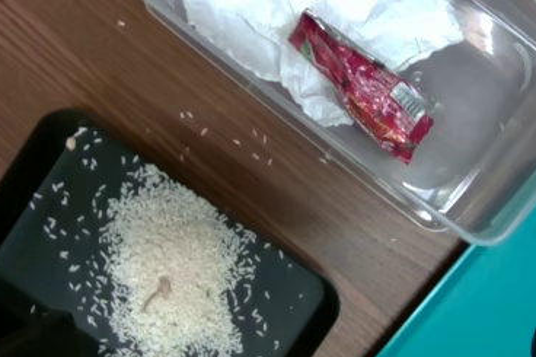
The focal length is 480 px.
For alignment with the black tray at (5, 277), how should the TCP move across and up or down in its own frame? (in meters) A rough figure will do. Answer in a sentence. It's 0.26 m to the left and 0.18 m down.
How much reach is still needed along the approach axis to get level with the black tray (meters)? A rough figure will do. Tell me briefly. Around 0.24 m to go.
